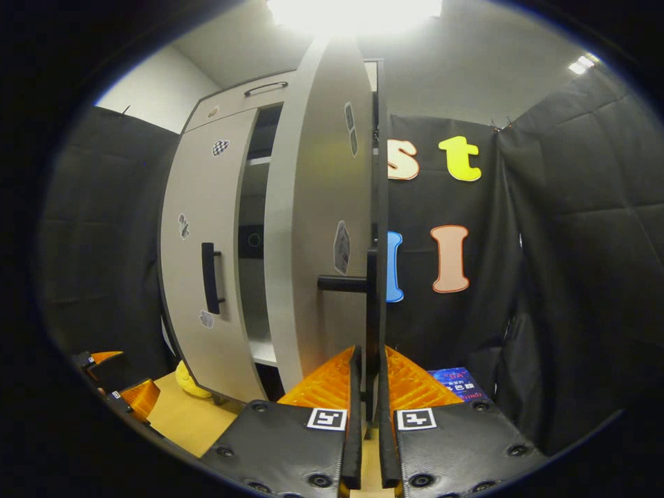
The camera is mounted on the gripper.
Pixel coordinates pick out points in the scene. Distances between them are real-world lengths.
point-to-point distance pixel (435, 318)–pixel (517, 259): 46.7 centimeters.
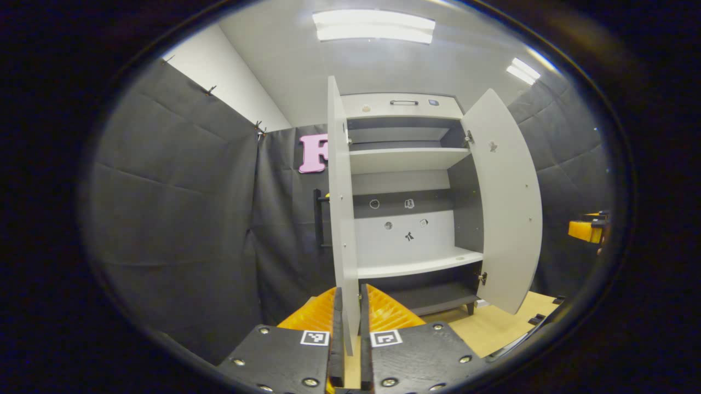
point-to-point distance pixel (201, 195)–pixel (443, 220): 125.2 centimeters.
